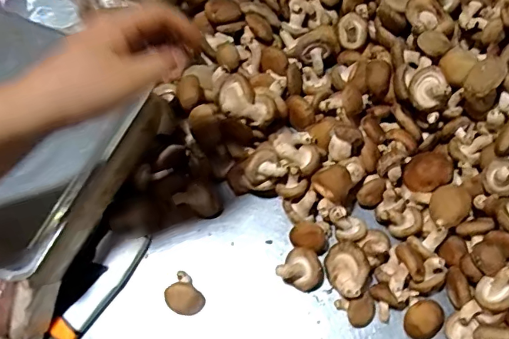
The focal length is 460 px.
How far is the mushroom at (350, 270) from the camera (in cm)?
48.4
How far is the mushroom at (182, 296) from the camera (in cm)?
49.3
